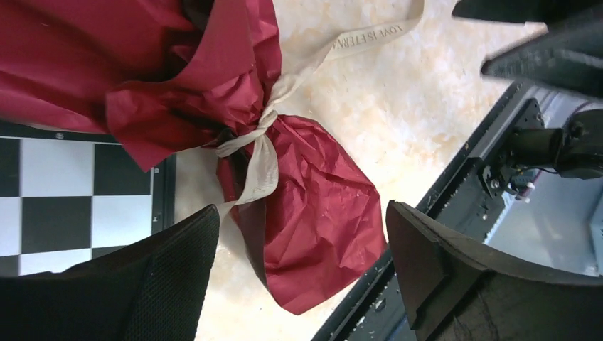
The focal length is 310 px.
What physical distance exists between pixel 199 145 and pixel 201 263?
8.5 centimetres

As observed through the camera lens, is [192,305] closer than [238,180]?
Yes

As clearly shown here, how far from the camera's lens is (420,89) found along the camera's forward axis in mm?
390

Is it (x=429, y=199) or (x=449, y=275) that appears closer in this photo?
(x=449, y=275)

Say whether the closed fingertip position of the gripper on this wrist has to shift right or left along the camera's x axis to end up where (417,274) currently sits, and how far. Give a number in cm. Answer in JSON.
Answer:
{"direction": "right", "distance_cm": 4.0}

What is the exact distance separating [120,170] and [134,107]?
60 mm

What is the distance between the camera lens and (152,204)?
0.221 m

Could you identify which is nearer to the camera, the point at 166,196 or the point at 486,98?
the point at 166,196

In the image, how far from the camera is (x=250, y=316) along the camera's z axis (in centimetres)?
29.3

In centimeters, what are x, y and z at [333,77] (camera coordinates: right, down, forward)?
(2.7, -9.7, 31.8)

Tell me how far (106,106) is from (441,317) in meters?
0.179

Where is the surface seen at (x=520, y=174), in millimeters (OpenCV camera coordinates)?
(359, 7, 511)

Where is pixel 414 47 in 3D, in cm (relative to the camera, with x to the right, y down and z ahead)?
(13.3, -15.1, 37.7)

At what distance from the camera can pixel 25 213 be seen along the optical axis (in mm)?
185

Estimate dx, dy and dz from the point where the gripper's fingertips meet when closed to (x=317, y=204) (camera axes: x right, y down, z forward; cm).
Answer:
(0.9, 0.9, 10.5)

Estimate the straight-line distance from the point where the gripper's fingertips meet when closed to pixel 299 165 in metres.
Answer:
0.077

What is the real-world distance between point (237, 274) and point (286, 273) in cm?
6.9

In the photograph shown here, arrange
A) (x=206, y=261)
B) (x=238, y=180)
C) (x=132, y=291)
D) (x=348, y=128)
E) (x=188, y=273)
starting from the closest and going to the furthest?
1. (x=132, y=291)
2. (x=188, y=273)
3. (x=206, y=261)
4. (x=238, y=180)
5. (x=348, y=128)

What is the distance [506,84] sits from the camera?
49.6 centimetres

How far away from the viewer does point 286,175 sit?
0.217 m

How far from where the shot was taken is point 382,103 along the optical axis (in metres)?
0.359

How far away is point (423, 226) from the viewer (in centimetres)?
11.2

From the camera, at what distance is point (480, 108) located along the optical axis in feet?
1.520

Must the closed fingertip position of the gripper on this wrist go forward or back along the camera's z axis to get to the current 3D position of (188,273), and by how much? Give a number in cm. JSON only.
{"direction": "back", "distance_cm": 4.3}

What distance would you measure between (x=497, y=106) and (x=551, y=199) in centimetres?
27.2

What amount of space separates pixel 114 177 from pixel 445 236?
8.16 inches

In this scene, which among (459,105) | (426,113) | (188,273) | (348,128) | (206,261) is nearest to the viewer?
(188,273)
